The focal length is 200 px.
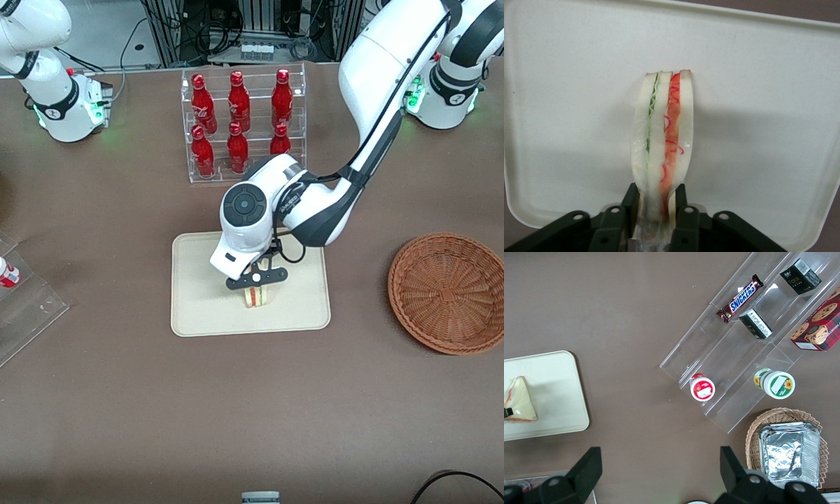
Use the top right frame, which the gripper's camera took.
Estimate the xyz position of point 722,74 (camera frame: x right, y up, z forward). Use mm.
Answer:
(50, 56, 209)

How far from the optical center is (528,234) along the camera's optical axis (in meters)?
0.267

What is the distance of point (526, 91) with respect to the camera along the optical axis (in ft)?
0.708

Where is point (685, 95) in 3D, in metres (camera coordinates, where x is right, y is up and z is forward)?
(0.010, 0.027, 0.166)

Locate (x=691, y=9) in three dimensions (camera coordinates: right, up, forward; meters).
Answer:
(0.017, 0.114, 0.193)

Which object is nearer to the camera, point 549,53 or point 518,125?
point 549,53

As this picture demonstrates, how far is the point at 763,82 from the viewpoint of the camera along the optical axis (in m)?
0.211

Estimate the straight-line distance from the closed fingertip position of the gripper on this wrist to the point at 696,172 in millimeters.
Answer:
86

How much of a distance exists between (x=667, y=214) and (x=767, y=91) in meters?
0.159

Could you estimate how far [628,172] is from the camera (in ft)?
0.789

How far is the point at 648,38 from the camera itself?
0.201 m

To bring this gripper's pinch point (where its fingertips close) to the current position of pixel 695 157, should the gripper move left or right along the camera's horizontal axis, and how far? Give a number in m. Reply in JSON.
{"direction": "right", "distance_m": 0.037}

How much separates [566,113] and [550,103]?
0.064ft

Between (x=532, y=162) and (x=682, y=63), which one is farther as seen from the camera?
(x=532, y=162)

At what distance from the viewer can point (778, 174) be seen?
0.239 m

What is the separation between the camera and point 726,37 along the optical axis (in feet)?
0.655

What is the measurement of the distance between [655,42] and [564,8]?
0.305 ft

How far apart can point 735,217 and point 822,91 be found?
18.4cm

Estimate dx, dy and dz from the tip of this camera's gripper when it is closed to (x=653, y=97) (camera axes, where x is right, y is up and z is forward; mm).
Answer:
(-4, 78, 4)

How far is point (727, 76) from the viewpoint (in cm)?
21.0

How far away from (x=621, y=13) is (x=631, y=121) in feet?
0.352

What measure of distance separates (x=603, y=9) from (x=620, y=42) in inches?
1.29

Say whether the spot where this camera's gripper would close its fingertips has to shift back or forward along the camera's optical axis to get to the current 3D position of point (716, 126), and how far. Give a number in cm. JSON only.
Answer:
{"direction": "forward", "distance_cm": 6.1}

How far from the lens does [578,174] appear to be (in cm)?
24.2

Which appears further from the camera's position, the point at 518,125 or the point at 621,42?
the point at 518,125
